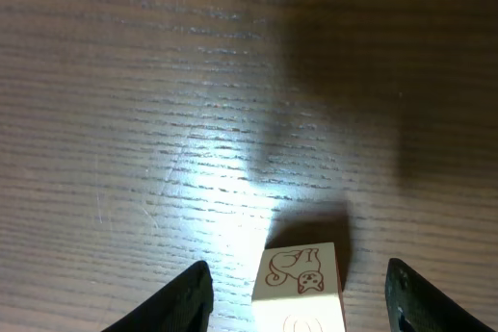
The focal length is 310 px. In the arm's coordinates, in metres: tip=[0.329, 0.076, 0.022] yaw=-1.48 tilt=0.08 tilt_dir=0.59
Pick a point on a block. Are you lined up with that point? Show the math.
Block: at (297, 290)
Going straight down, the gripper lands at: (296, 227)
Gap right in the image ≈ 0.001 m
Gap up in the image ≈ -0.009 m
Image right, in the arm's axes = (cos(yaw), sin(yaw)) = (cos(-1.48), sin(-1.48)) = (0.091, -0.996)
Image up, in the arm's axes = (-sin(yaw), cos(yaw)) = (0.996, 0.091)
Move = gap right * image right + gap up * image up = 0.001 * (0.091, -0.996) + (-0.009) * (0.996, 0.091) = (-0.009, -0.002) m
New position = tip + move = (0.329, 0.076) + (-0.009, -0.002) = (0.320, 0.074) m
Length of the move = sqrt((-0.009)^2 + (-0.002)^2) = 0.009 m
Lined up (within 0.02 m)? 0.009 < 0.02, so yes
